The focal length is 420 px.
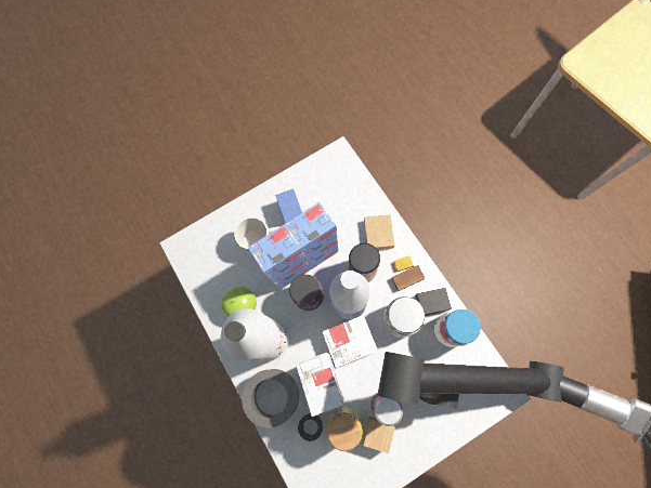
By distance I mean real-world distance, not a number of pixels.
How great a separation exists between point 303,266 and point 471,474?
1116mm

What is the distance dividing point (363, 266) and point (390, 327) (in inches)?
5.48

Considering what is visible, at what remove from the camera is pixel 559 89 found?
1.888 metres

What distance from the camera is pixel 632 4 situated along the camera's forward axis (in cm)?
144.5

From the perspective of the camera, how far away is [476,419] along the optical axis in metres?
0.880

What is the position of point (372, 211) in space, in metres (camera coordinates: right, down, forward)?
(0.113, -0.079, 1.018)

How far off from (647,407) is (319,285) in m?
0.665

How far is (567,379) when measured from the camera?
0.827 meters

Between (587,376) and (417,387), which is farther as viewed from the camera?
(587,376)

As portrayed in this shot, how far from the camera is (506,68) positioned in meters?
1.930

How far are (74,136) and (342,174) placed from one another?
154.3 cm

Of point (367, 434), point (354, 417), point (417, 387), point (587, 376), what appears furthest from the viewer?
point (587, 376)

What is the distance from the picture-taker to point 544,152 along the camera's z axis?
1.809 meters

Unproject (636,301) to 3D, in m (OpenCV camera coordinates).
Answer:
(1.207, 0.223, 1.620)

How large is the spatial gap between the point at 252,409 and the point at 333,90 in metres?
1.524

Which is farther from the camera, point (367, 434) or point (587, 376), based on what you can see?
point (587, 376)

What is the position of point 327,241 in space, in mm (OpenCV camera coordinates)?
(5, -4, 863)

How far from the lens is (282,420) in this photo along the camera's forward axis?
85.4 centimetres

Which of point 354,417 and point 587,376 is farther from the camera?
point 587,376

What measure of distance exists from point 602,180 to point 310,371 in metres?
1.423

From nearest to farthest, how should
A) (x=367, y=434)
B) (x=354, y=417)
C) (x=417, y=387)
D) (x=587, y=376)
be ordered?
(x=417, y=387) < (x=354, y=417) < (x=367, y=434) < (x=587, y=376)

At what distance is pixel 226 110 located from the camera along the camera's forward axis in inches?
76.57

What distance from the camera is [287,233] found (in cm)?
80.0
